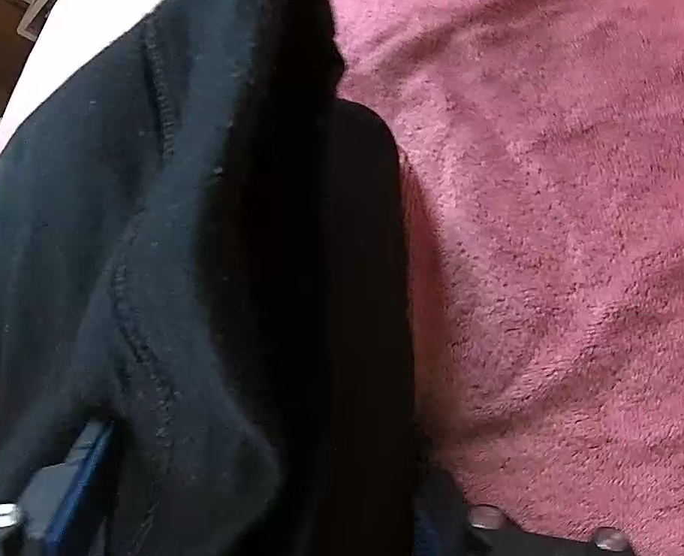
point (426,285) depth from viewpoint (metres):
0.120
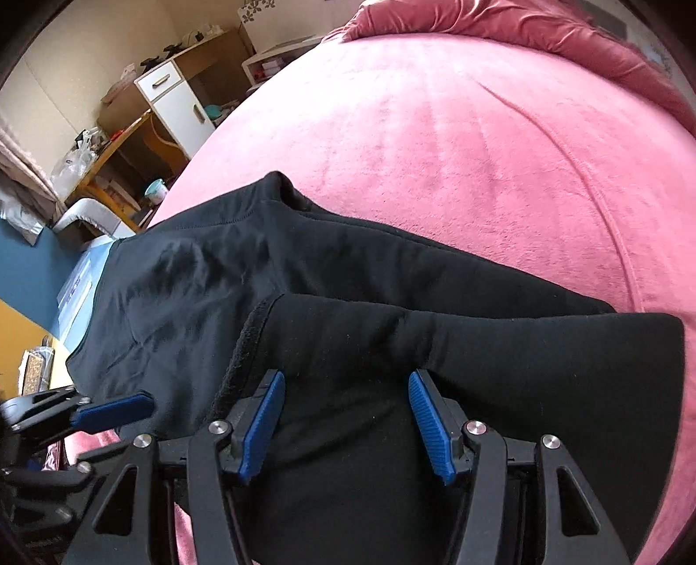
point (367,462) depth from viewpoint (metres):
0.097
